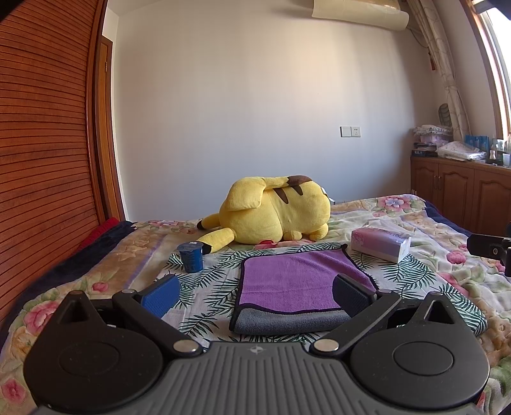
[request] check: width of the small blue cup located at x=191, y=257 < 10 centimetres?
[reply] Yes
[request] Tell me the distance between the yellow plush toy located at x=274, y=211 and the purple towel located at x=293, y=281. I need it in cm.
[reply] Close to 32.5 centimetres.
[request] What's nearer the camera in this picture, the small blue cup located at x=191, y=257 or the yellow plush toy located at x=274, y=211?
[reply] The small blue cup is in front.
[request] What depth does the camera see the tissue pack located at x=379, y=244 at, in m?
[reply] Roughly 0.550 metres from the viewpoint.
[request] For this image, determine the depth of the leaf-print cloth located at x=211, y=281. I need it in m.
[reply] Looks like 0.535 metres.
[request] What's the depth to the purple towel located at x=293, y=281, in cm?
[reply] Maybe 50.1 centimetres.
